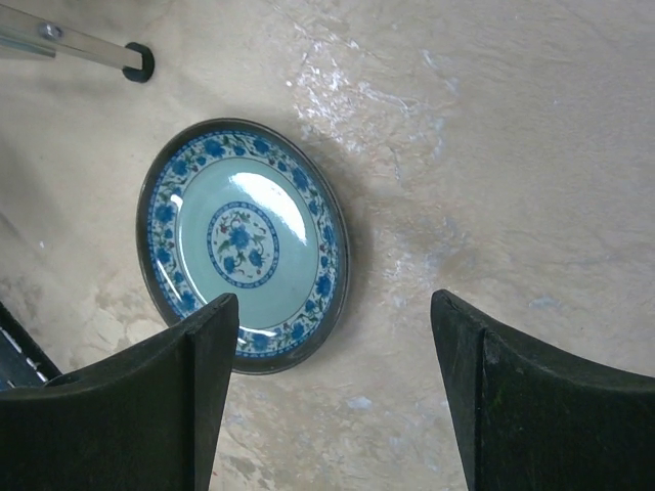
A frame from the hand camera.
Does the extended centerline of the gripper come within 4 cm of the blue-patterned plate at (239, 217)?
No.
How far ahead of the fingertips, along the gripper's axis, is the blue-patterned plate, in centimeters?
8.7 cm.
